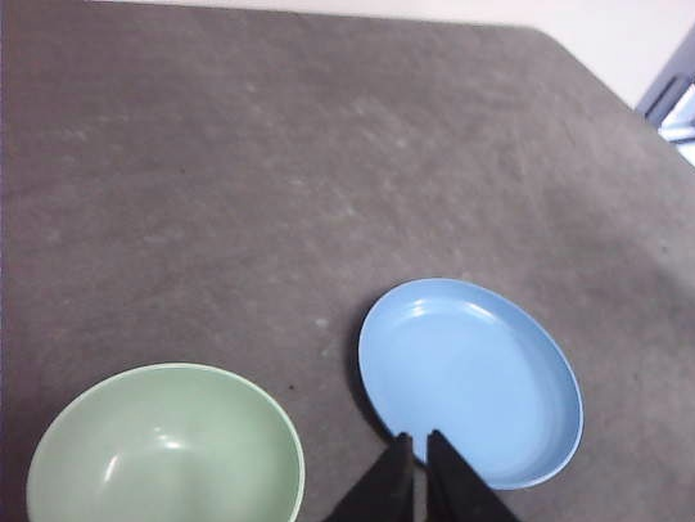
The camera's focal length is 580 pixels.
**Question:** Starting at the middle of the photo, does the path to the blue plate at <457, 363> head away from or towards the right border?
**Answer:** Towards

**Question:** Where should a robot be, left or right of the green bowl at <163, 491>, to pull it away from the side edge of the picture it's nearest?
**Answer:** Right

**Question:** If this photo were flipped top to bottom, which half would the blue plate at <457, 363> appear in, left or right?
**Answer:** Right

